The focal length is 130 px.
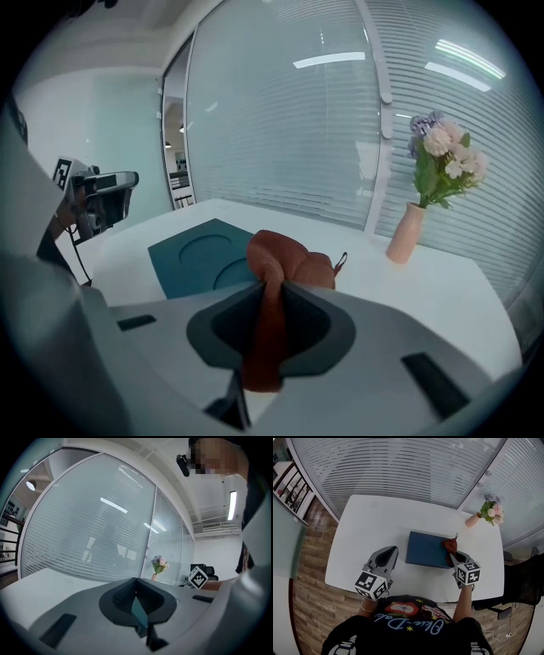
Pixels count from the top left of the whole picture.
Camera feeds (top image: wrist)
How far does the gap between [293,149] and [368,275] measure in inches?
16.12

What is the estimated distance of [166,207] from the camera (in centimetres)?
145.0

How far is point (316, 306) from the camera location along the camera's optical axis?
0.065 metres

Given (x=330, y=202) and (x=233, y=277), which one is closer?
(x=233, y=277)

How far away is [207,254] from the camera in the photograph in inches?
6.56

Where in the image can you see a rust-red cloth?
[280, 264]

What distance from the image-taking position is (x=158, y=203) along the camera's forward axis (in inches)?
52.54

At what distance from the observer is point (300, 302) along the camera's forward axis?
0.258 feet

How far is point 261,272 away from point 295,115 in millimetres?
456

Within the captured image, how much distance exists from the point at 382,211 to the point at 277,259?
36.4cm

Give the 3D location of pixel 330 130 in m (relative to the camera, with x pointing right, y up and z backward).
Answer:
(0.164, 0.250, -0.317)

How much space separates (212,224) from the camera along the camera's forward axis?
0.249m

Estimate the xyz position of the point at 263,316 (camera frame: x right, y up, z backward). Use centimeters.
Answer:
(-1.0, -8.6, -9.4)

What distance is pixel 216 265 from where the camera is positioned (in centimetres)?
14.7

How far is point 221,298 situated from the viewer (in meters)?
0.069

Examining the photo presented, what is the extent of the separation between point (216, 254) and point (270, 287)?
0.329ft

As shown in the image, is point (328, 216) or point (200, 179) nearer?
point (328, 216)
